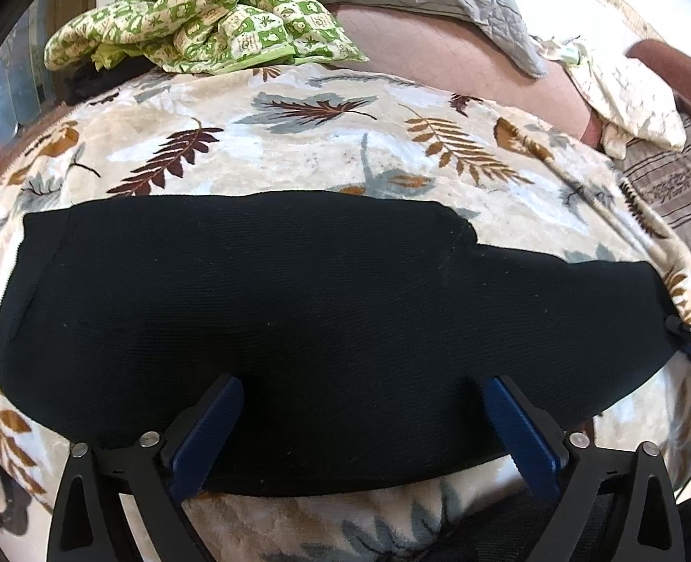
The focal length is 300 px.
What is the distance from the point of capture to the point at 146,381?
0.095m

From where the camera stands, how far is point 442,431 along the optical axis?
0.338 ft

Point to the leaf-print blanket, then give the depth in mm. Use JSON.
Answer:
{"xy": [313, 122], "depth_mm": 259}

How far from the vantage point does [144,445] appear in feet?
0.197

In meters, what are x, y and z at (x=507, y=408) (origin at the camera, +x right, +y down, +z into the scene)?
(0.055, 0.044, 0.085)

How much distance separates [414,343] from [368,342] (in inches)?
0.76

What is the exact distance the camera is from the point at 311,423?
100 millimetres

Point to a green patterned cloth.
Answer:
(192, 12)

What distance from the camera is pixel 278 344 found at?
111 mm

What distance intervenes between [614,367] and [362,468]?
16.2 cm

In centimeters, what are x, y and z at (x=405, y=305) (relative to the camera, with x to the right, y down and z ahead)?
(2.6, 1.0, 12.6)

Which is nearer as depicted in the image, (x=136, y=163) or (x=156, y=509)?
(x=156, y=509)

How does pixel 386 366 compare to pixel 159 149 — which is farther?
pixel 159 149

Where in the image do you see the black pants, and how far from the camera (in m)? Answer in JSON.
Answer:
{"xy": [322, 330], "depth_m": 0.115}

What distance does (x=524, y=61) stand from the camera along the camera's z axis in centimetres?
38.9

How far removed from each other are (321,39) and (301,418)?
1.707ft

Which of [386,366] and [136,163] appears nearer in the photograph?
[386,366]

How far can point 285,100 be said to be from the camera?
294mm

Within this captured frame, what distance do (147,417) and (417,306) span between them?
12.4cm

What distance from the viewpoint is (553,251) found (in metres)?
0.208
